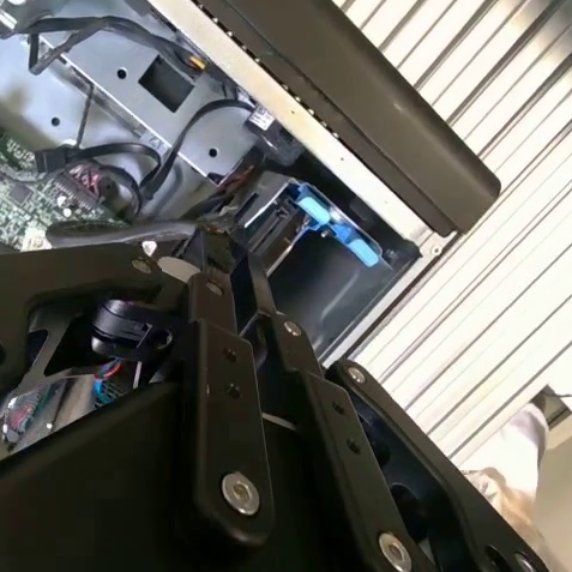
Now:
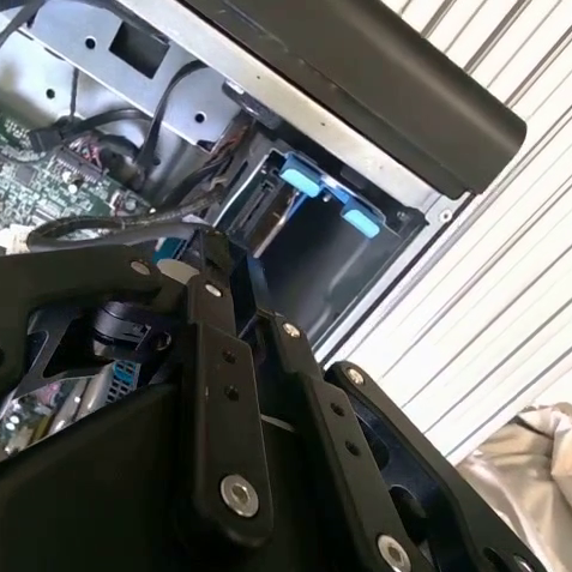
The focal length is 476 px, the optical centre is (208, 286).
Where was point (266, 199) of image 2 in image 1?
[280, 225]
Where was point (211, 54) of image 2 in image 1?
[255, 87]
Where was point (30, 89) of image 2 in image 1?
[36, 115]
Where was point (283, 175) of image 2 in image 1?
[300, 203]
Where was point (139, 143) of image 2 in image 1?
[138, 176]
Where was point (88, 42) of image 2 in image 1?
[119, 72]
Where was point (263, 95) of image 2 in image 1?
[294, 127]
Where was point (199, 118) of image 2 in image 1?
[212, 152]
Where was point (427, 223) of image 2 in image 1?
[421, 255]
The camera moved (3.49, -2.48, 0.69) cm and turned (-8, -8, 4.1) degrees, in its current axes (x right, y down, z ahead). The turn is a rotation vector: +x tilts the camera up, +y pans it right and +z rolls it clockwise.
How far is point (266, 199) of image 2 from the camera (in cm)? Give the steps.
Match in image 1: (280, 225)
Lens distortion: small
Without the rotation = (280, 225) rotated by (8, 8, -4.1) degrees = (346, 145)
Shift in x = 346 − 266 = 80 px
Pixels from centre = 346 − 208 = 138 px
Depth = (focal length × move right − pixels from centre × move ahead) / shift = (476 × 3.49 − 138 × 0.69) / 80 = (1661.24 − 95.22) / 80 = 1566.02 / 80 = 19.6 cm
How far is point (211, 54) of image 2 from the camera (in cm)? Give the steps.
Match in image 1: (255, 87)
Lens distortion: small
Without the rotation = (255, 87) rotated by (8, 8, -4.1) degrees = (311, -8)
Shift in x = 311 − 211 = 100 px
Pixels from centre = 311 − 208 = 103 px
Depth = (focal length × move right − pixels from centre × move ahead) / shift = (476 × 3.49 − 103 × 0.69) / 100 = (1661.24 − 71.07) / 100 = 1590.17 / 100 = 15.9 cm
